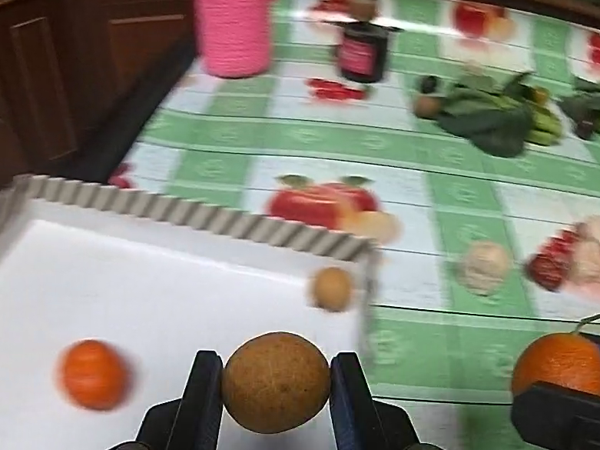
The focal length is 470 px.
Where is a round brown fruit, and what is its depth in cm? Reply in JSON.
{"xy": [274, 381], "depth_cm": 10.5}
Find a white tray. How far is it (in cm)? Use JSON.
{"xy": [157, 222], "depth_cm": 27.2}
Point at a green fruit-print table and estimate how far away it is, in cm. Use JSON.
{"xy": [396, 153], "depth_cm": 37.8}
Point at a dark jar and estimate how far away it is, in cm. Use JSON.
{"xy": [362, 49], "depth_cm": 45.2}
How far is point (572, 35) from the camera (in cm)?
51.3
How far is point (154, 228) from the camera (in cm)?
27.5
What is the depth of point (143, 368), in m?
0.223
